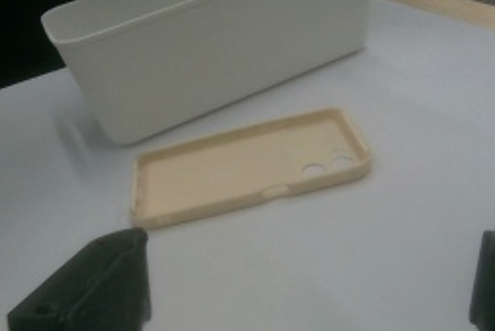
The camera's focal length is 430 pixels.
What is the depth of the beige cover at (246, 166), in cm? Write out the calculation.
True span ≈ 16.9 cm
Opposite edges: (131, 195), (361, 138)
Span in pixels = √((361 - 131)² + (195 - 138)²) = 237 px
Depth = focal length × true span / span in pixels = 430 × 16.9 / 237 = 30.7 cm
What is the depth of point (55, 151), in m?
0.37
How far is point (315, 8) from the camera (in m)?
0.36
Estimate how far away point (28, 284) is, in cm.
26.4
